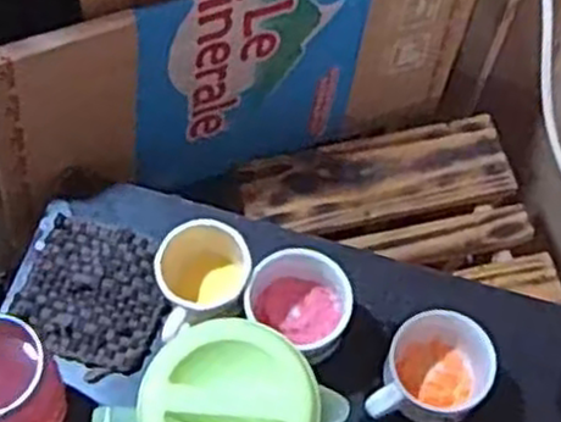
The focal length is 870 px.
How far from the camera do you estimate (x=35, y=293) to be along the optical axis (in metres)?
0.769

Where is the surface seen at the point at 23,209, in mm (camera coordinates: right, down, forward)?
(-249, -2, 837)

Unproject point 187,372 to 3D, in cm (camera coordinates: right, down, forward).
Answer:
(-5.8, 10.0, 54.3)

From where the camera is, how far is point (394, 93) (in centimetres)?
101.5

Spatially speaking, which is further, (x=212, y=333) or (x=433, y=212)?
(x=433, y=212)

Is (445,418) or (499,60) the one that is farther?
(499,60)

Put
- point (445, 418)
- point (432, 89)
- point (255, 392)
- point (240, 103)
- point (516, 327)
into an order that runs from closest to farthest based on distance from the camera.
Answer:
1. point (255, 392)
2. point (445, 418)
3. point (516, 327)
4. point (240, 103)
5. point (432, 89)

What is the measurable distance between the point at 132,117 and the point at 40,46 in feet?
0.451

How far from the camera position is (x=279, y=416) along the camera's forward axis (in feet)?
1.752

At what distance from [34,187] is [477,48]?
589mm

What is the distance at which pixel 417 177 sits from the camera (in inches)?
38.04

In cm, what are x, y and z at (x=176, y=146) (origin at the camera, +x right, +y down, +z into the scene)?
(-10.8, -6.6, 89.4)

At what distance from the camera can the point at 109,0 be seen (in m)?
0.766

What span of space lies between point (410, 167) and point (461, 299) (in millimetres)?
206

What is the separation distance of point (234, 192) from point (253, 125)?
0.278 ft

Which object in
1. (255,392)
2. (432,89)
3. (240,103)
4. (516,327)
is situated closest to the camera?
(255,392)

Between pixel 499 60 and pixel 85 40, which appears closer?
pixel 85 40

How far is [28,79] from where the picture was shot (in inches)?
28.41

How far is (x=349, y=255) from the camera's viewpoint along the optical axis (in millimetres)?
816

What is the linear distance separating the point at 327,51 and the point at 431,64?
0.538 feet

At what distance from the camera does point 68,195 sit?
84.5cm

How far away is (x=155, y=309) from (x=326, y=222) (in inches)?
9.98

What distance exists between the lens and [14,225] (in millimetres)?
851
